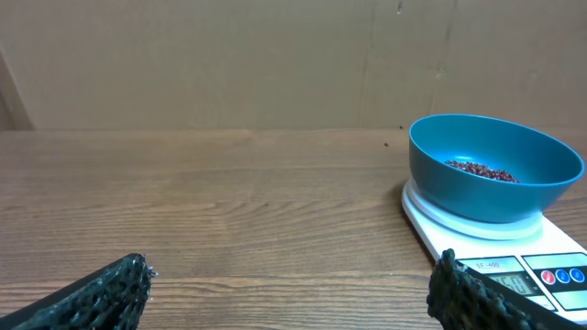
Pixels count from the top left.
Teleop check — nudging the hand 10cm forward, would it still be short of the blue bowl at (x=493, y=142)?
yes
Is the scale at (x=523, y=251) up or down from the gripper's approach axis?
down
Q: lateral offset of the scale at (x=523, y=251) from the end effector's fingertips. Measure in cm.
right 23.1
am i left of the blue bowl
yes
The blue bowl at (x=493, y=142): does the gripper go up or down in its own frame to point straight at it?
down
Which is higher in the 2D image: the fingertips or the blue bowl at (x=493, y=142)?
the blue bowl at (x=493, y=142)
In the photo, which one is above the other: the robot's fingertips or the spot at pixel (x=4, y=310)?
the robot's fingertips
